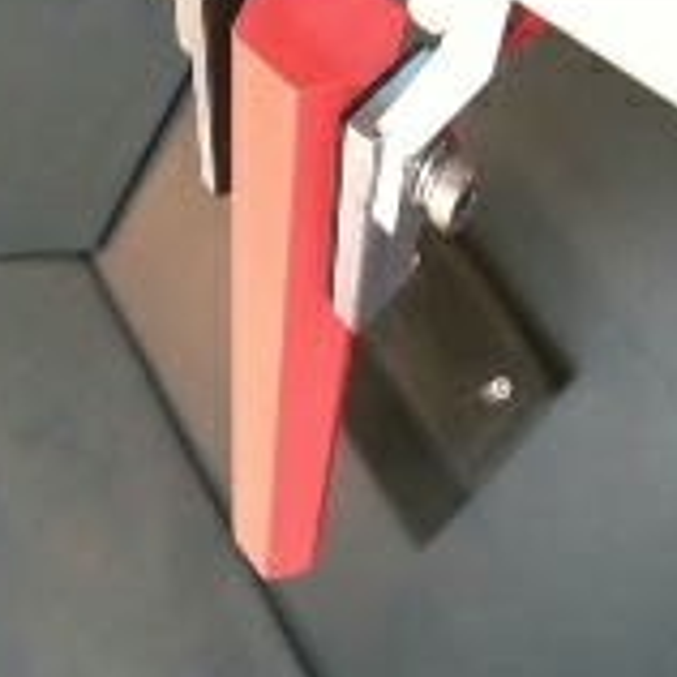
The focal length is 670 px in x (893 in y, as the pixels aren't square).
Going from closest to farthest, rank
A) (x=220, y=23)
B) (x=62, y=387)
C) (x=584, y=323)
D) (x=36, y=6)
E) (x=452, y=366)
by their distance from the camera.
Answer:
(x=220, y=23)
(x=584, y=323)
(x=452, y=366)
(x=36, y=6)
(x=62, y=387)

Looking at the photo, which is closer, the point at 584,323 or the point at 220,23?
the point at 220,23

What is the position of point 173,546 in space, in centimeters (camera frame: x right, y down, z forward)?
(-11.5, 10.8, 45.4)

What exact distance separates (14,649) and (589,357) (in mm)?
376

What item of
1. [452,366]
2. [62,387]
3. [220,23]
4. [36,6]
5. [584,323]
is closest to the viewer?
[220,23]

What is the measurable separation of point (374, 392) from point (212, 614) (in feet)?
0.534

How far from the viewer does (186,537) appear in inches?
18.02

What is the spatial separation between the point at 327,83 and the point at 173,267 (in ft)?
1.299

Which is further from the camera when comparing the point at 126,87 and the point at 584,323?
the point at 126,87

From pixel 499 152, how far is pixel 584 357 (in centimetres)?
9.6

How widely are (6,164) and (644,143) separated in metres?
0.422

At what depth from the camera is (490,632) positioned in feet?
1.293

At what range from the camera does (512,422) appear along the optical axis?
377 mm

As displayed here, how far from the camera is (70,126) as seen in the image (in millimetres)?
473

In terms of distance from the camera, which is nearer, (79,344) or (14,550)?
(14,550)

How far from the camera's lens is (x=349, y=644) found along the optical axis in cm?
43.5

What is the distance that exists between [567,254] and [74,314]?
1.165 ft

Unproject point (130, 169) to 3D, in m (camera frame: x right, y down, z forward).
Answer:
(-0.157, -0.096, 0.492)

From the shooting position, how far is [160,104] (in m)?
0.474

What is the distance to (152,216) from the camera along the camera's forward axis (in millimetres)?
495

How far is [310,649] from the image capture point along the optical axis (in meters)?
0.449

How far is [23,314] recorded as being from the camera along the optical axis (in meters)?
0.499

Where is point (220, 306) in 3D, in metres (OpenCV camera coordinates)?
(-0.084, -0.017, 0.471)
